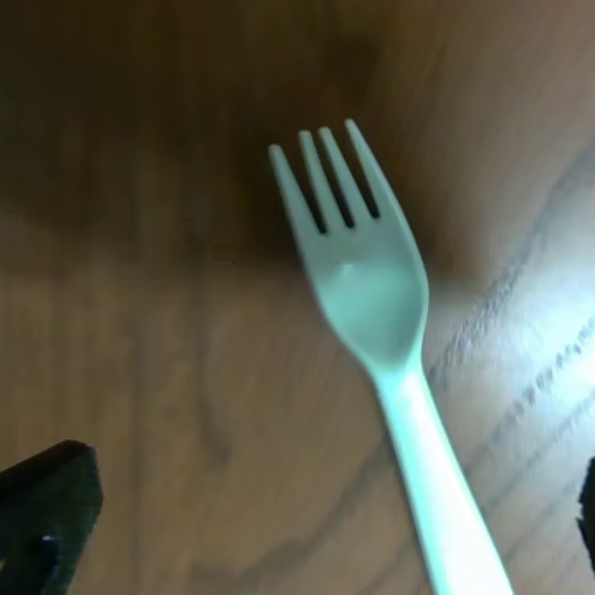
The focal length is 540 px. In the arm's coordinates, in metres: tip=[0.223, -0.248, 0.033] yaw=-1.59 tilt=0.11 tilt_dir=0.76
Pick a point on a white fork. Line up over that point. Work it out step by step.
White fork: pixel (364, 266)
Going straight down, the gripper lands at: (350, 369)
Offset right in the picture ≈ 0.003 m
Offset up in the picture ≈ 0.029 m
Picture right, in the arm's axes = (cos(yaw), sin(yaw)) = (cos(-1.59), sin(-1.59)) = (-0.019, -1.000)
Picture up, in the arm's axes = (-sin(yaw), cos(yaw)) = (1.000, -0.019)
Move = offset right × picture right + offset up × picture up = 0.003 × (-0.019, -1.000) + 0.029 × (1.000, -0.019) = (0.029, -0.004) m
Target = tip + move = (0.223, -0.248) + (0.029, -0.004) = (0.252, -0.252) m
Length of the move = √(0.029² + (-0.004)²) = 0.029 m
Lined up before moving (within 0.02 m)? 0.029 ≥ 0.02, so no
